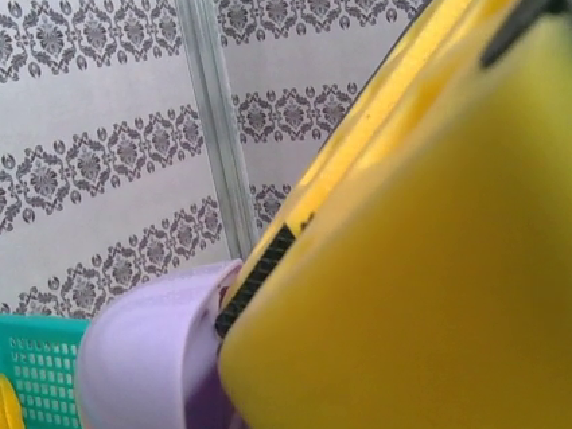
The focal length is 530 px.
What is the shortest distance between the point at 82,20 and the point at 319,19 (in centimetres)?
27.2

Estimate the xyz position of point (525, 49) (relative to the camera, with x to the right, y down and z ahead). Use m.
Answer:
(0.012, -0.008, 0.027)

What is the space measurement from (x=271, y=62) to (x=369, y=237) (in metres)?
0.719

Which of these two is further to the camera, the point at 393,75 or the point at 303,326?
the point at 393,75

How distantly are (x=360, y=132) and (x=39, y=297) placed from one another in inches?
22.25

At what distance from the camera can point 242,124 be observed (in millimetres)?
780

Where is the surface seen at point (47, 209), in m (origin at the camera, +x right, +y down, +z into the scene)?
(-0.248, -0.004, 0.571)

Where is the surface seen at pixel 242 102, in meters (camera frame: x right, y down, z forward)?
(-0.059, -0.156, 0.768)

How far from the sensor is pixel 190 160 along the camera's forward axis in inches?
29.87

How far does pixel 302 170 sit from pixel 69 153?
0.305m

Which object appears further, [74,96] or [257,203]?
[257,203]

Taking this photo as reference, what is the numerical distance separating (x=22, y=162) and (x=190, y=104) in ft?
0.875

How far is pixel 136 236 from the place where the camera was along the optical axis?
67.5 centimetres

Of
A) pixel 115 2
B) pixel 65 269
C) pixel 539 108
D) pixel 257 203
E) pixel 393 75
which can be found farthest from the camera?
pixel 257 203

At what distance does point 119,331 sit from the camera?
54 mm

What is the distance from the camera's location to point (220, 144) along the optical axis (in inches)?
30.96

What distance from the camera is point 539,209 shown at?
0.027 meters

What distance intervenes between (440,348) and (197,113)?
2.500 ft

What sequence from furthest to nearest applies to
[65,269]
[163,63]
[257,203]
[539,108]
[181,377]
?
[257,203] > [163,63] > [65,269] > [181,377] > [539,108]

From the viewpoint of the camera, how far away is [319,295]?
0.039 m

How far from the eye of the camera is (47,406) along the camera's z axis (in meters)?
0.472

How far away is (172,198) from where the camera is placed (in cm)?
73.0

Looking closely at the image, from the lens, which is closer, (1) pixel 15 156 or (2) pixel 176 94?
(1) pixel 15 156
